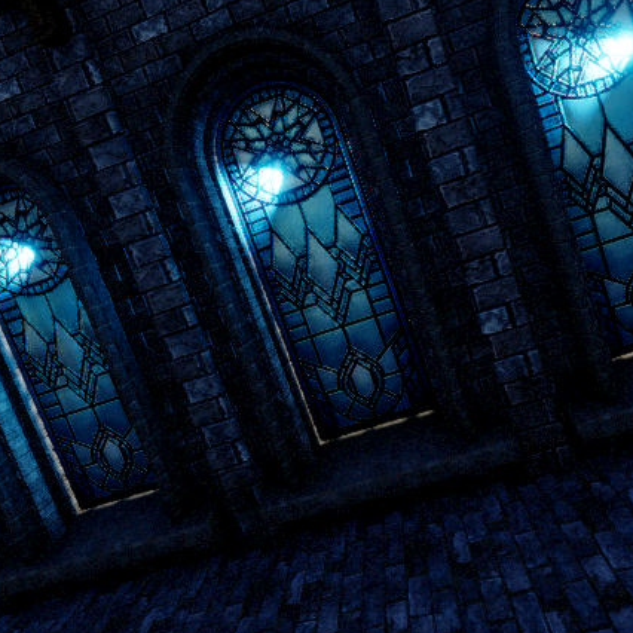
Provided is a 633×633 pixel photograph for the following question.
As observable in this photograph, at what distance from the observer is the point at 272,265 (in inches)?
195

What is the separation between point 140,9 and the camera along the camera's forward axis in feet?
13.4

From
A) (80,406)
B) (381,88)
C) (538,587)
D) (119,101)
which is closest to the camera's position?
(538,587)

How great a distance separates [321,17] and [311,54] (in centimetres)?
48

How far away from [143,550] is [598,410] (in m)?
4.49

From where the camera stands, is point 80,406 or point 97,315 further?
point 80,406

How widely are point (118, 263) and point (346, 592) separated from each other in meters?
3.61

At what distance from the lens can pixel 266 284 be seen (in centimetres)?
501

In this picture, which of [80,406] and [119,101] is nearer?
[119,101]

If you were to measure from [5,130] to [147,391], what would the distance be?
9.53ft

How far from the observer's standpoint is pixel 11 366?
5.56 meters

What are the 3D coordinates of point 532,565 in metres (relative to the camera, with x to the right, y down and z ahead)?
(1.66, 1.86, 3.80)

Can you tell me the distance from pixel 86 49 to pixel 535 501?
18.9 ft

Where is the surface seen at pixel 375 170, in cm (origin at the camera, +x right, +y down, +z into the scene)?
(51, -128, 395)

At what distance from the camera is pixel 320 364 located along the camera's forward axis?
16.9ft

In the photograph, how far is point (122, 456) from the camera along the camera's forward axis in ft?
18.9

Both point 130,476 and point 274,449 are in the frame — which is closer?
point 274,449

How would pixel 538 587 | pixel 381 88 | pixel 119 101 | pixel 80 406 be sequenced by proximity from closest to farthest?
pixel 538 587 < pixel 381 88 < pixel 119 101 < pixel 80 406

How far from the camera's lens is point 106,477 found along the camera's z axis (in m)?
5.86

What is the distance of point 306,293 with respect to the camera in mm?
4971

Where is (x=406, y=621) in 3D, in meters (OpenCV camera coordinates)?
(0.68, 2.22, 3.79)

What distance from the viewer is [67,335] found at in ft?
17.9

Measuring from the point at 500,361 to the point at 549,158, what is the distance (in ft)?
6.16
